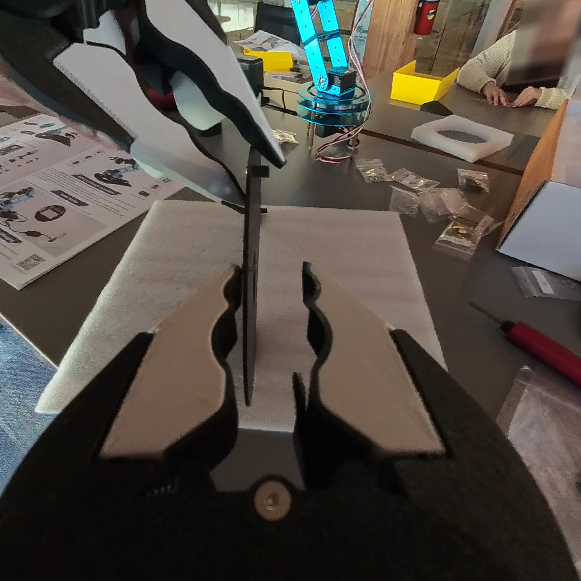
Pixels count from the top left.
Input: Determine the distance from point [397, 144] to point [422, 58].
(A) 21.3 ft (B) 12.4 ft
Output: (B) 12.4 ft
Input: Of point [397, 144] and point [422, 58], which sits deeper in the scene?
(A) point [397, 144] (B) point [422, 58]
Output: (B) point [422, 58]
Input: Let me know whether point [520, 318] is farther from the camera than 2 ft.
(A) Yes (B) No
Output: (B) No
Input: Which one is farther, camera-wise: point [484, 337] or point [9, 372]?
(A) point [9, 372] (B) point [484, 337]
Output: (A) point [9, 372]
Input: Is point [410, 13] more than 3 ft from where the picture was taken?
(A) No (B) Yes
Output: (B) Yes
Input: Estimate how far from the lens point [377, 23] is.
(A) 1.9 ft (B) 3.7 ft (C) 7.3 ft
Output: (C) 7.3 ft
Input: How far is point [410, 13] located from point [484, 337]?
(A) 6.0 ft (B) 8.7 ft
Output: (B) 8.7 ft
